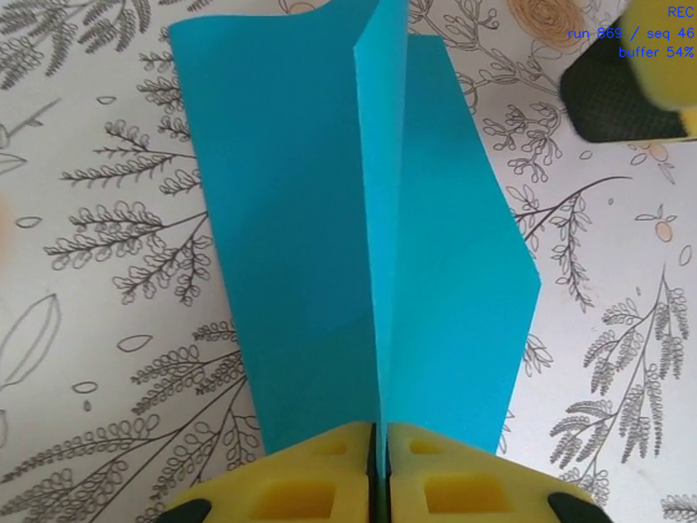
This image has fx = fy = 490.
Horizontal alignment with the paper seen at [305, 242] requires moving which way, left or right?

Left.

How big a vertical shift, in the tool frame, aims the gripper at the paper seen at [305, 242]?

Up by 2 centimetres.

